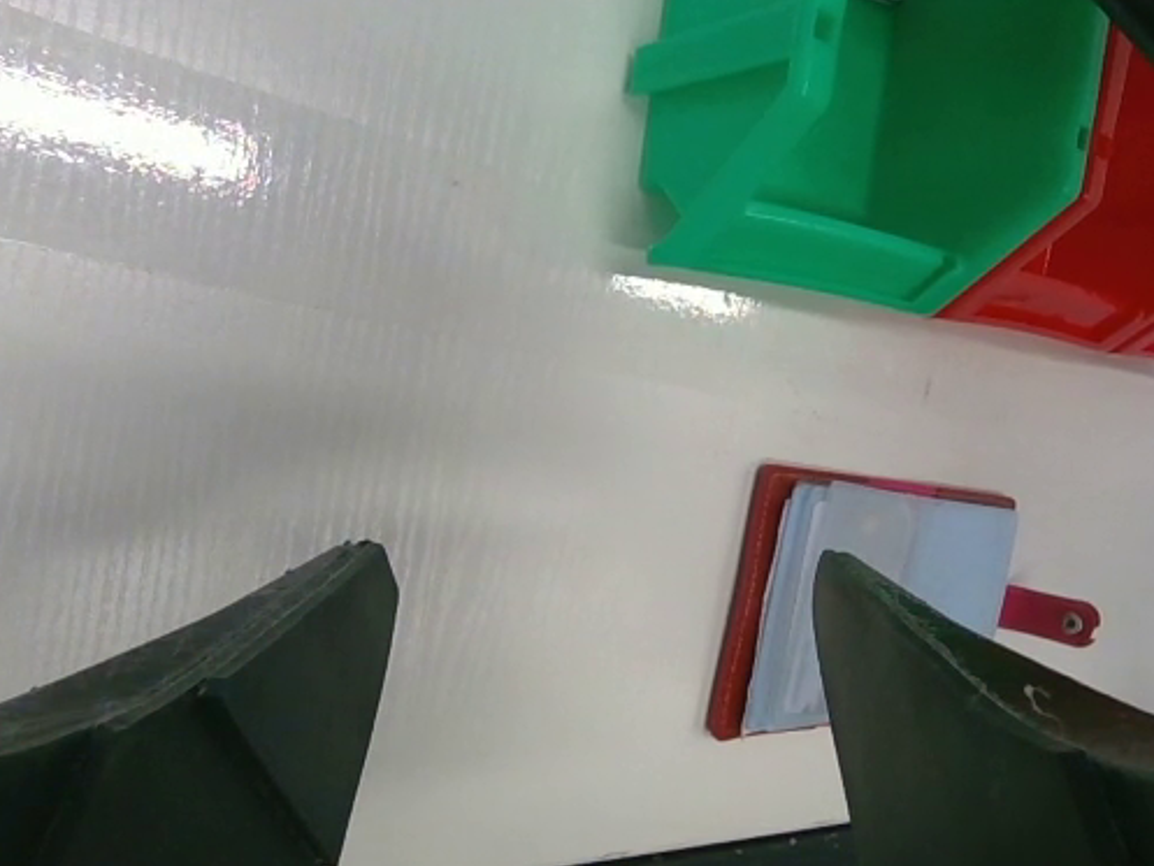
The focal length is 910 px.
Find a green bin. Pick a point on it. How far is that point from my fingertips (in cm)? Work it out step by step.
Where the fingertips would meet: at (597, 560), depth ≈ 15.0 cm
Green bin: at (850, 145), depth ≈ 32.2 cm
Forward = object depth - fingertip depth = 32.2 - 15.0 = 17.2 cm
Right of the fingertips ≈ 8.5 cm
Down from the fingertips ≈ -12.9 cm
Straight-line distance = sqrt(forward^2 + right^2 + down^2) = sqrt(17.2^2 + 8.5^2 + (-12.9)^2) = 23.1 cm
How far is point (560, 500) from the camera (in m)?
0.283
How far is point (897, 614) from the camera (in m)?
0.108
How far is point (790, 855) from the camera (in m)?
0.377
